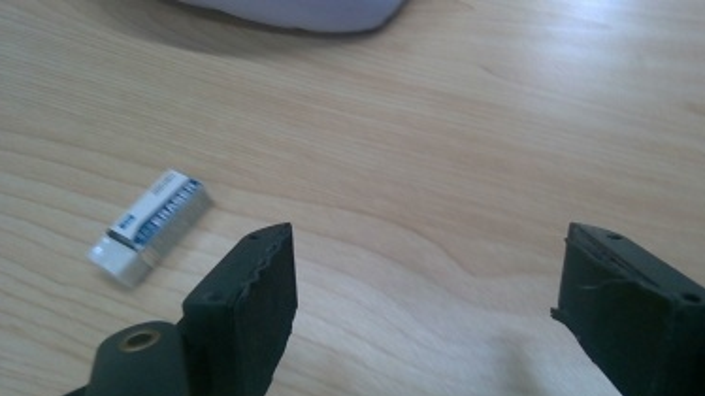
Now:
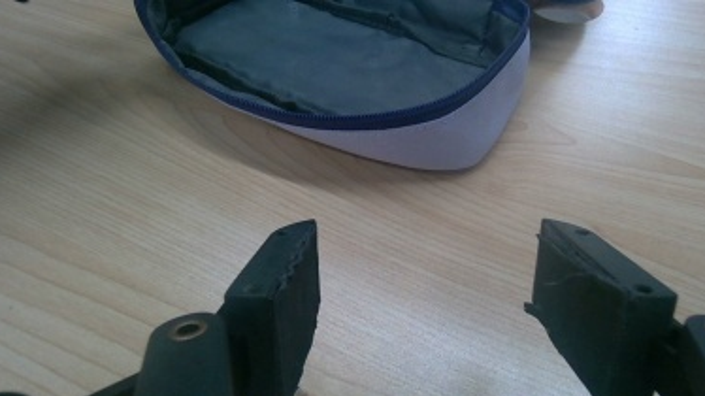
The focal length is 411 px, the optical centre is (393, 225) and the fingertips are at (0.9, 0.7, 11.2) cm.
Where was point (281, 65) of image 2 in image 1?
out of view
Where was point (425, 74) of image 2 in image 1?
out of view
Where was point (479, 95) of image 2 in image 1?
out of view
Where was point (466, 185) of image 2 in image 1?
[376, 48]
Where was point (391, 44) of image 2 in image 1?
out of view
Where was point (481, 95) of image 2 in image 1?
out of view
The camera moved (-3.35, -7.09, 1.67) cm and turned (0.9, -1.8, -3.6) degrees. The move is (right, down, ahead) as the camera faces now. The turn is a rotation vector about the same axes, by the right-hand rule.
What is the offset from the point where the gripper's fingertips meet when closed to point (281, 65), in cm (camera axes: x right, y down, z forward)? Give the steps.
In image 1: out of view, so can't triangulate
Depth ≈ 24.2 cm
Right of the camera = (x - centre x) × depth / focal length = (281 - 393) × 24.2 / 411 = -6.6 cm
Down from the camera = (y - centre y) × depth / focal length = (65 - 225) × 24.2 / 411 = -9.4 cm
From the fingertips = (right, down, depth) - fingertips = (-6.6, -9.4, 24.2) - (0.9, 0.7, 11.2) = (-7.5, -10.1, 13.0) cm
Would closing now pinch that exact spot? no
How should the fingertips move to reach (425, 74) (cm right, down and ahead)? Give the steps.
In image 1: out of view, so can't triangulate
Depth ≈ 23.2 cm
Right of the camera = (x - centre x) × depth / focal length = (425 - 393) × 23.2 / 411 = 1.8 cm
Down from the camera = (y - centre y) × depth / focal length = (74 - 225) × 23.2 / 411 = -8.5 cm
From the fingertips = (right, down, depth) - fingertips = (1.8, -8.5, 23.2) - (0.9, 0.7, 11.2) = (0.9, -9.2, 12.0) cm
Would closing now pinch that exact spot? no
